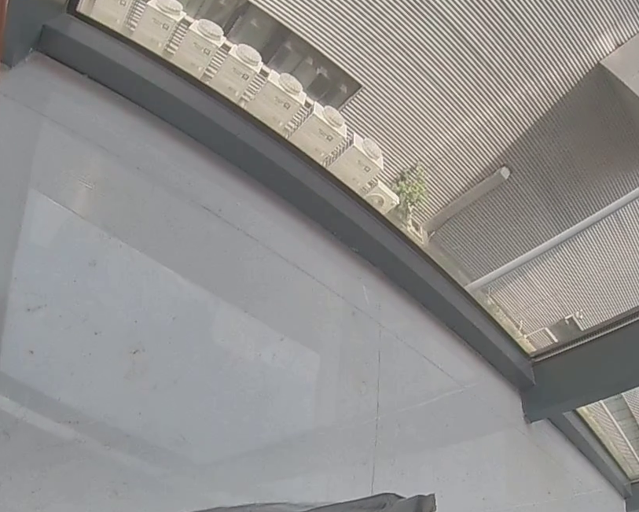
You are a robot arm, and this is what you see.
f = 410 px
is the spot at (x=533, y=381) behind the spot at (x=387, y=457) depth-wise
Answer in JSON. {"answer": true}
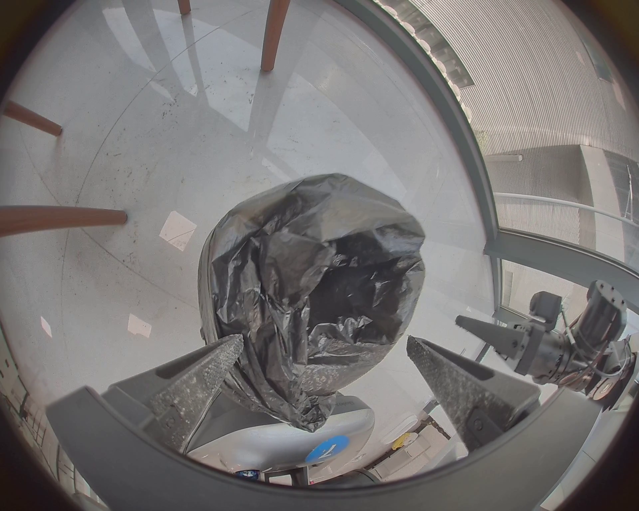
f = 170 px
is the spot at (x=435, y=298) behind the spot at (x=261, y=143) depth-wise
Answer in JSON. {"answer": true}
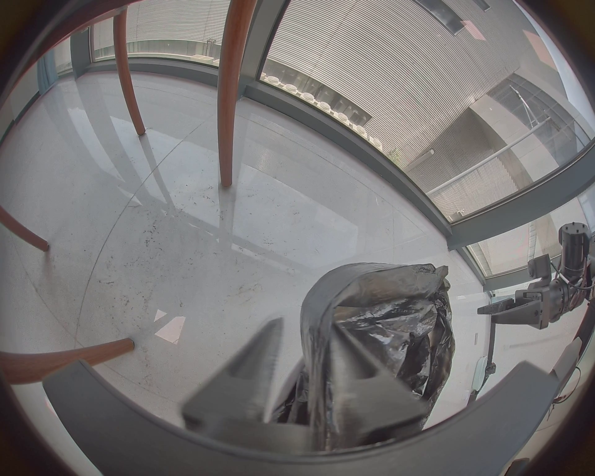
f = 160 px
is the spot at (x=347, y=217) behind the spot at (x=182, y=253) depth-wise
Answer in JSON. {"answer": true}
